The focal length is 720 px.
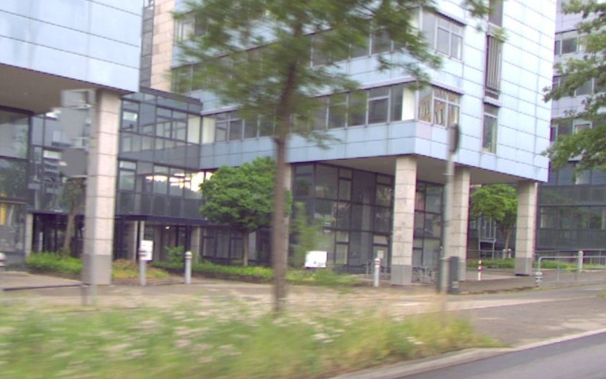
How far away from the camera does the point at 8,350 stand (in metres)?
5.89

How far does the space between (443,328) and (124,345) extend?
14.8 feet

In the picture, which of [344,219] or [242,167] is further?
[344,219]

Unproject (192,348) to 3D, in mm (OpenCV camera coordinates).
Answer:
(-1042, 1453, 6741)

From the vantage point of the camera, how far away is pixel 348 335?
8405 millimetres

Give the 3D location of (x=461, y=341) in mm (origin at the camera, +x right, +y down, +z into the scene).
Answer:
(1934, 1842, 9513)

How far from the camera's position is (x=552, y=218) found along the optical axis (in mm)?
63554

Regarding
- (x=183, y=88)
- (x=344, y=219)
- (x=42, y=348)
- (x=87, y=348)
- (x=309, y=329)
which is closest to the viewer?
(x=42, y=348)

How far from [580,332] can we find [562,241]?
52583 millimetres

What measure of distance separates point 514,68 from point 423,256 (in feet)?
39.6

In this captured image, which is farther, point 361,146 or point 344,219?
point 344,219

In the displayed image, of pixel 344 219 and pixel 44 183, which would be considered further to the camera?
pixel 344 219

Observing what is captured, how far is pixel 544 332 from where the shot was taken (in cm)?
1205

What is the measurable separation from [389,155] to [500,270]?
13.9 m

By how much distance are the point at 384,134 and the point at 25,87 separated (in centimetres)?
1871

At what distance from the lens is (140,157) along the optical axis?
137 feet

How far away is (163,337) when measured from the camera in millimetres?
6505

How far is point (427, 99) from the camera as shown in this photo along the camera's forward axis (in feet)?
135

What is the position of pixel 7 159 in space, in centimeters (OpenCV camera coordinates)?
(-1115, -118, 2609)

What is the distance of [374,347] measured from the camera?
8.35m

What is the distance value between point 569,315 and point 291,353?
912 cm

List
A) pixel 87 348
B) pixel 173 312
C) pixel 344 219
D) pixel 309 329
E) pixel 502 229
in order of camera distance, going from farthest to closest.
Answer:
pixel 502 229 → pixel 344 219 → pixel 309 329 → pixel 173 312 → pixel 87 348

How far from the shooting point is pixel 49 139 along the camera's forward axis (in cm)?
3721
